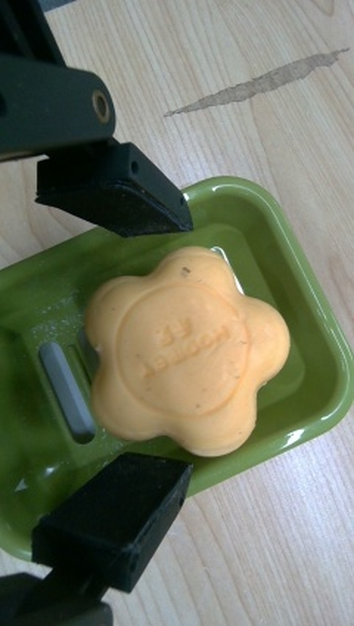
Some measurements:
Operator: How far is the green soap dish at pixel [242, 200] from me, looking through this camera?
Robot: About 11.1 centimeters
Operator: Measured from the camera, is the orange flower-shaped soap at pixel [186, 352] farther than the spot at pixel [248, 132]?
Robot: No
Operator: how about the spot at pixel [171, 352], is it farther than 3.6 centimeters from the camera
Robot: Yes
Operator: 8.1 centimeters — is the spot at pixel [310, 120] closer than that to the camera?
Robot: No
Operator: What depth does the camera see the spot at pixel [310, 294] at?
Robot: About 10.7 centimeters
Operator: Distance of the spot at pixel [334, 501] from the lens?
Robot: About 13.3 centimeters
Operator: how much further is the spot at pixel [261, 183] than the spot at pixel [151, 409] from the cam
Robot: About 6.9 centimeters
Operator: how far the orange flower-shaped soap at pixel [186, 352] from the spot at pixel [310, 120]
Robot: About 13.7 centimeters
